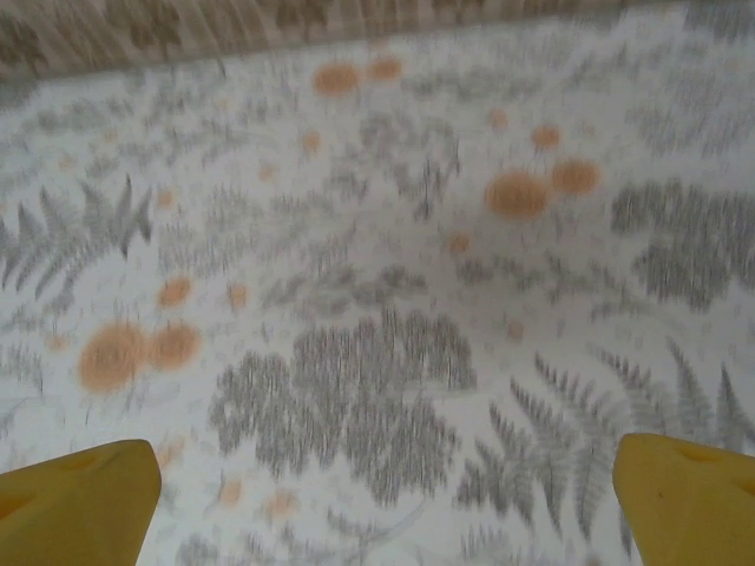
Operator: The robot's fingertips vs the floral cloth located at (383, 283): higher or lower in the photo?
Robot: lower
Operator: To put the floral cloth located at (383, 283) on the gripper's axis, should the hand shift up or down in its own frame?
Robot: down
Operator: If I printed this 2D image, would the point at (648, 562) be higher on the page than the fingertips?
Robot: no
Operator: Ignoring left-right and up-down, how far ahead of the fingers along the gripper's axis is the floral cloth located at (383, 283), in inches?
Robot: 7.6 in
